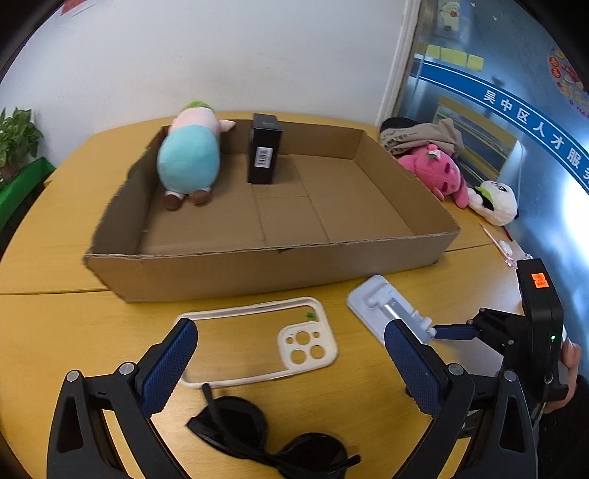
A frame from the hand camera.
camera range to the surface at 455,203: 50.5 cm
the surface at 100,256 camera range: 13.0 cm
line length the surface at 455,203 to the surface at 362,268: 49.2 cm
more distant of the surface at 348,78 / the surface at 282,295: The surface at 348,78
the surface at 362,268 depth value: 24.5 cm
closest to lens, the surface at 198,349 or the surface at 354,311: The surface at 198,349
